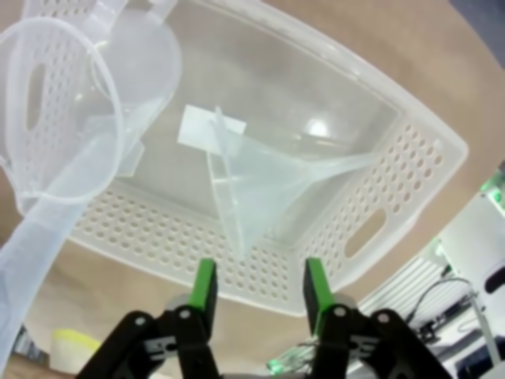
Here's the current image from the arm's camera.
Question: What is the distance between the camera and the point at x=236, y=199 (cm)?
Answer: Looks like 26.1 cm.

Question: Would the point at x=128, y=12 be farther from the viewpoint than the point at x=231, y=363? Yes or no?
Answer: No.

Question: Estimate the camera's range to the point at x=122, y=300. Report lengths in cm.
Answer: 39.8 cm from the camera.

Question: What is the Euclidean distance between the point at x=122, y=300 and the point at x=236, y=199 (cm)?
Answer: 28.5 cm

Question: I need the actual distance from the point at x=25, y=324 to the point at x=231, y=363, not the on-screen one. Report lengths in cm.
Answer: 58.3 cm

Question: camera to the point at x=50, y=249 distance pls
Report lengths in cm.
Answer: Approximately 13.8 cm.

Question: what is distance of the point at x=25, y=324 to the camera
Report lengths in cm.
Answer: About 54.8 cm.

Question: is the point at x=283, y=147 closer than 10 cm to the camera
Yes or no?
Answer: No.

